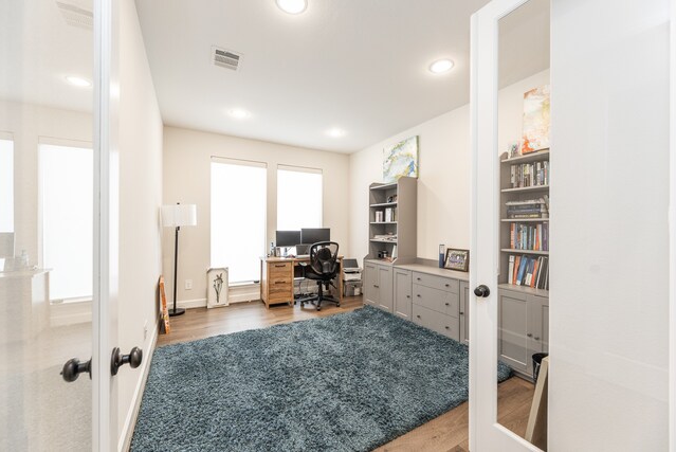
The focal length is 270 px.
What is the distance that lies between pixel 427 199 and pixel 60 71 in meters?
3.80

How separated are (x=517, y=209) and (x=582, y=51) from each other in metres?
0.67

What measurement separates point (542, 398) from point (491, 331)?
0.31m

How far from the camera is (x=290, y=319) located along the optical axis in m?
3.67

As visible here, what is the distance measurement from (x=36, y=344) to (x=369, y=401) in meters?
1.86

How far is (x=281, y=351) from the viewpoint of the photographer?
262 centimetres

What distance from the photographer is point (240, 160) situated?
14.9ft

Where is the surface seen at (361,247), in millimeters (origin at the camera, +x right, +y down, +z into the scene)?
(437, 402, 5134)

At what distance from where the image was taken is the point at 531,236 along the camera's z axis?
1.29 m

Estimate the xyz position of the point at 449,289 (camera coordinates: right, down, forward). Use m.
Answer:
(1.22, 0.70, 2.98)

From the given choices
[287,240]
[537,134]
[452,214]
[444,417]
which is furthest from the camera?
[287,240]

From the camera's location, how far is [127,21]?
1548 mm

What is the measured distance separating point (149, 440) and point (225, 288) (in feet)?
9.34

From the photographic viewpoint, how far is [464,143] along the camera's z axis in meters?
3.32

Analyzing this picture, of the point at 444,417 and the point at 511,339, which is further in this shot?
the point at 444,417

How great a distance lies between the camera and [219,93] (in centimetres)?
302

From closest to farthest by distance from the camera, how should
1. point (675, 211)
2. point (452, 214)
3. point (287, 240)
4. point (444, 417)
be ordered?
point (675, 211) < point (444, 417) < point (452, 214) < point (287, 240)

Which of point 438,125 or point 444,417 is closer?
point 444,417

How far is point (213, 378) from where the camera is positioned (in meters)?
2.16

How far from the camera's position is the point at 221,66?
2505 millimetres

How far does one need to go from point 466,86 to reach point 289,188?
10.4 feet

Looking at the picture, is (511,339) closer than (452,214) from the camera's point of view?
Yes

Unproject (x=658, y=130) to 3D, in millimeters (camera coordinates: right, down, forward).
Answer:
(1051, -312, 891)
